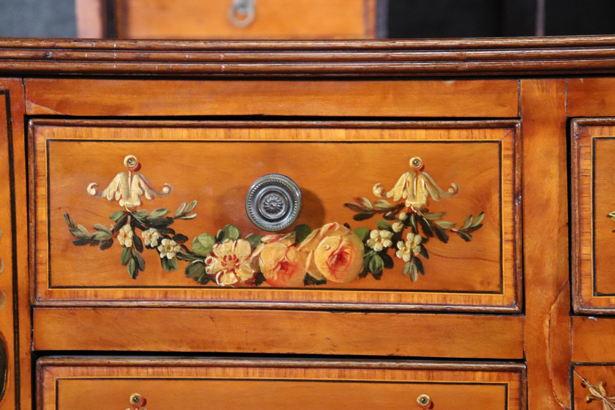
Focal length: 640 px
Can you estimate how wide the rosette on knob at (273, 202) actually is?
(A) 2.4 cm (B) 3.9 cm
B
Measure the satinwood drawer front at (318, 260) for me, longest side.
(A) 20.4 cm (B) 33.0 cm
B
